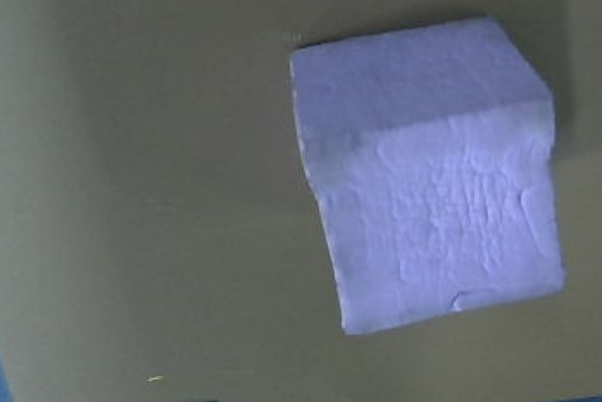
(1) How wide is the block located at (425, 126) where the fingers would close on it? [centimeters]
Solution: 5.7 centimeters
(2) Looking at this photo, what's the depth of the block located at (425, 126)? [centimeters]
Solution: 18.2 centimeters
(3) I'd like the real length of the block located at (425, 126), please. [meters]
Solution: 0.080 meters
